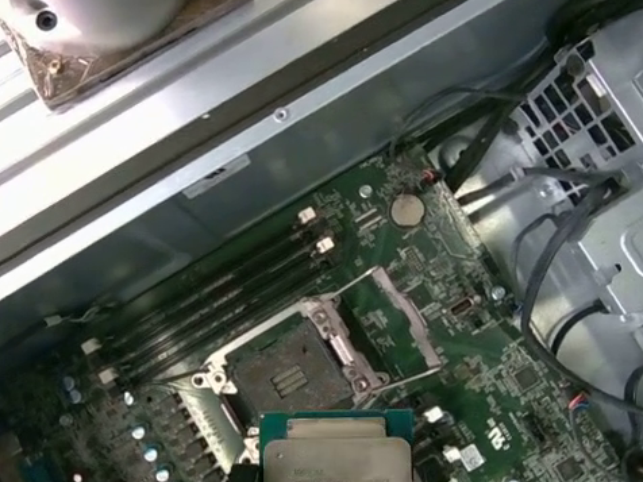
the point at x=276, y=322 camera distance: 319 mm.
the point at x=616, y=45 to the cpu cover @ x=416, y=327 dist: 175 mm.
the cpu cover @ x=416, y=327 distance from viewpoint: 320 mm.
farther from lens, the point at x=616, y=45 or the point at x=73, y=7: The point at x=73, y=7.
camera depth of the point at x=491, y=189: 348 mm.
